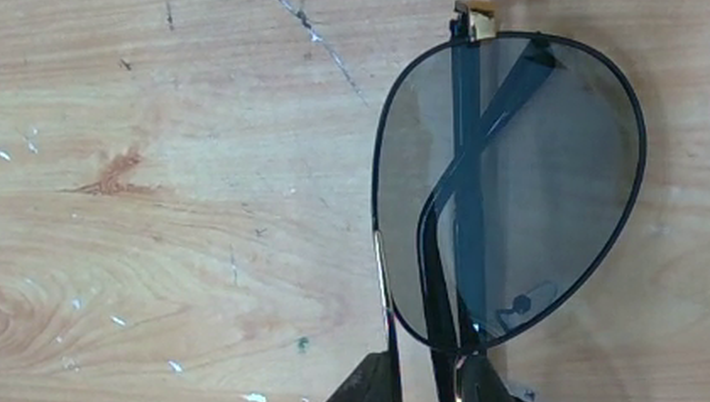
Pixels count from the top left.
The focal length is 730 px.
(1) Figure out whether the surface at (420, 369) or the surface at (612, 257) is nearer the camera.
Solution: The surface at (612, 257)
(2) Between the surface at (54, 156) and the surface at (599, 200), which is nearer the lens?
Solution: The surface at (599, 200)
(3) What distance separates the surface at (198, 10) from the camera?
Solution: 18.0 centimetres
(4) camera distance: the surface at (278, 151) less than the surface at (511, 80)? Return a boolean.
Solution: False
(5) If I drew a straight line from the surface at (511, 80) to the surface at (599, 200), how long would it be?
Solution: 3.1 centimetres
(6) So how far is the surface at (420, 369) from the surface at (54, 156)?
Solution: 11.4 centimetres
